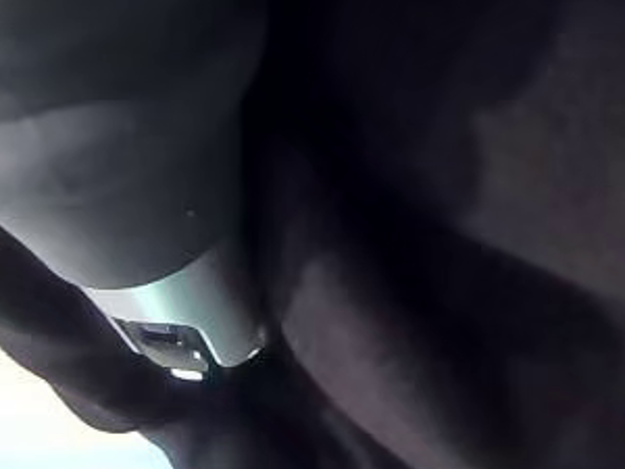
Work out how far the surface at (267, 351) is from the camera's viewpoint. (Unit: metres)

Around 0.095 metres

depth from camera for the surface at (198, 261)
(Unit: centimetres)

Around 7.5 centimetres

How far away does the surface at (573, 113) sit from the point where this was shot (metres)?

Around 0.076 metres

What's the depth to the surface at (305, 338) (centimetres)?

Around 8.0 centimetres

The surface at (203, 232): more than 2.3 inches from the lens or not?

Yes

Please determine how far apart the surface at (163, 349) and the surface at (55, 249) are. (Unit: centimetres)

Around 2.4 centimetres

